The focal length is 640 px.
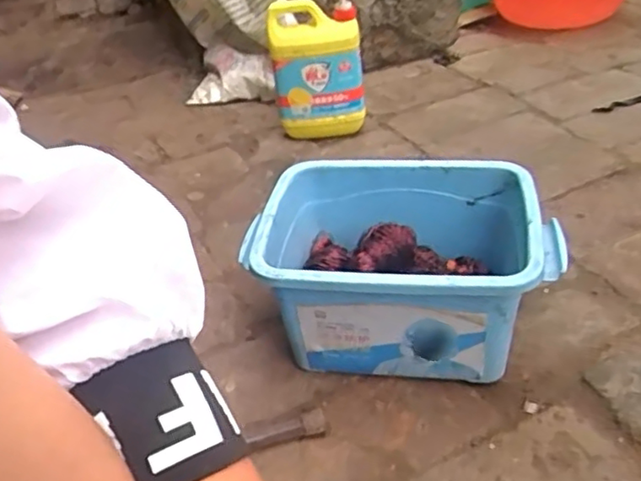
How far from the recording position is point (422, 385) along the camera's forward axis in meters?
0.64

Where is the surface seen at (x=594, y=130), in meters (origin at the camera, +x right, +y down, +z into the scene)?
(0.426, -0.171, 0.990)

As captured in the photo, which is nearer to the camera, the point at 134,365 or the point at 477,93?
the point at 134,365

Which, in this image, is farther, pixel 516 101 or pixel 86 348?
pixel 516 101

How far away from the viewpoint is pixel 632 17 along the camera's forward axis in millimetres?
1313

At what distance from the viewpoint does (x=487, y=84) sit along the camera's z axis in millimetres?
1177

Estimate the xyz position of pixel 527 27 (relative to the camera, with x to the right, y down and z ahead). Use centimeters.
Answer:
(44.9, -46.2, 137.8)

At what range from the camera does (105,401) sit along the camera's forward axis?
25.1 cm

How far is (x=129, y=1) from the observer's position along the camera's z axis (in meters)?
1.63

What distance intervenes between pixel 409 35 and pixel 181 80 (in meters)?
0.49

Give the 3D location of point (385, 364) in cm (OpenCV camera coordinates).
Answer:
(6.4, 12.4, 63.6)

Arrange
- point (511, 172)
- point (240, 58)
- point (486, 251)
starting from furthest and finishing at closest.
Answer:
1. point (240, 58)
2. point (486, 251)
3. point (511, 172)

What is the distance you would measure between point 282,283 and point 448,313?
0.15 metres

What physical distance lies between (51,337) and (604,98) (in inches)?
40.59

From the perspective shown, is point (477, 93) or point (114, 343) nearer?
point (114, 343)

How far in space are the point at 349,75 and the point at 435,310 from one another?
1.800 feet

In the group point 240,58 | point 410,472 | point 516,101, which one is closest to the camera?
point 410,472

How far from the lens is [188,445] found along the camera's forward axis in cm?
25.1

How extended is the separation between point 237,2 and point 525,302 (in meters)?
0.78

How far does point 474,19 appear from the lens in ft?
4.87

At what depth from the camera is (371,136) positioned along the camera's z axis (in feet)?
3.55

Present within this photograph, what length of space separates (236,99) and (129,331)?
1028 mm

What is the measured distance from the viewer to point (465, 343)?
1.949 feet
